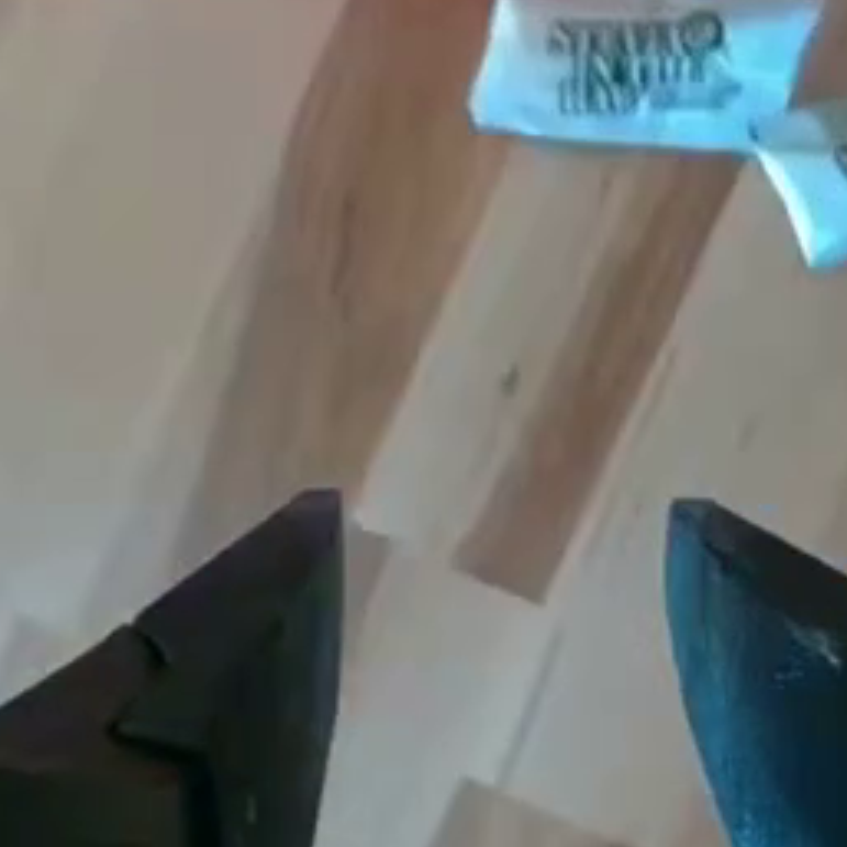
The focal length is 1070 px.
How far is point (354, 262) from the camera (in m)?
0.220
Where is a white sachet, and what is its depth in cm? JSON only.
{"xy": [631, 60], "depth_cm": 20.6}
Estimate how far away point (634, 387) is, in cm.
21.9
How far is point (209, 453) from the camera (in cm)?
22.3
